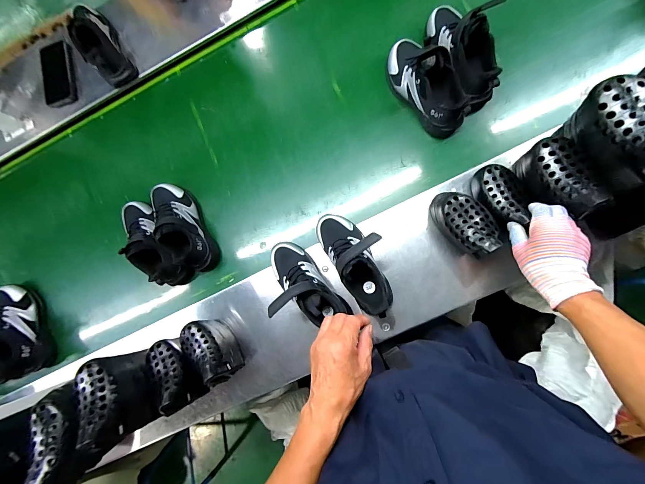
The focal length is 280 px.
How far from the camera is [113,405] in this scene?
1.525ft

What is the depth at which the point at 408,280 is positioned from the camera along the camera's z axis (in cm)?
57.5

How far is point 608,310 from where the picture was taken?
1.117 feet

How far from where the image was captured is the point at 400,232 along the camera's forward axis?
58.5 cm

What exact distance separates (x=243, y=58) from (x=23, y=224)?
69.9 centimetres

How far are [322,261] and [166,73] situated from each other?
2.072ft

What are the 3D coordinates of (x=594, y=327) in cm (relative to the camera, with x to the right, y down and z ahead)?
(33.3, 10.5, 34.5)

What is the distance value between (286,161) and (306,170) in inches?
2.05

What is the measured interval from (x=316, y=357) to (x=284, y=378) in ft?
0.84

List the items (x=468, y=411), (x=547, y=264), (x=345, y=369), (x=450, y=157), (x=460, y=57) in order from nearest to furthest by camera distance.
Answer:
(x=468, y=411), (x=345, y=369), (x=547, y=264), (x=460, y=57), (x=450, y=157)

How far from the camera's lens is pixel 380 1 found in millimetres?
630

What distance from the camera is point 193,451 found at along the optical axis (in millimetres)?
1374

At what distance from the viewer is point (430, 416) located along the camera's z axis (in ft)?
0.91

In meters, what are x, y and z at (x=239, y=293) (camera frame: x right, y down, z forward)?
(-0.182, 0.113, 0.616)

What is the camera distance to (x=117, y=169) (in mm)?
720

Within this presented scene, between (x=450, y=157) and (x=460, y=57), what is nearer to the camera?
(x=460, y=57)

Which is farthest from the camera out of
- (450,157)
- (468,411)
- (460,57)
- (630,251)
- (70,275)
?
(630,251)

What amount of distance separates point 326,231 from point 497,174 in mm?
325

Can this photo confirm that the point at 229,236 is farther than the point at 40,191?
No

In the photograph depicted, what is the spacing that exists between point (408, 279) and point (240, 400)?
1.432ft

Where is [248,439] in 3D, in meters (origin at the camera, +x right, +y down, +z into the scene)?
(-0.361, 0.963, 1.378)

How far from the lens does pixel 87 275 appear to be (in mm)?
736

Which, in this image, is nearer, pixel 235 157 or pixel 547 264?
pixel 547 264
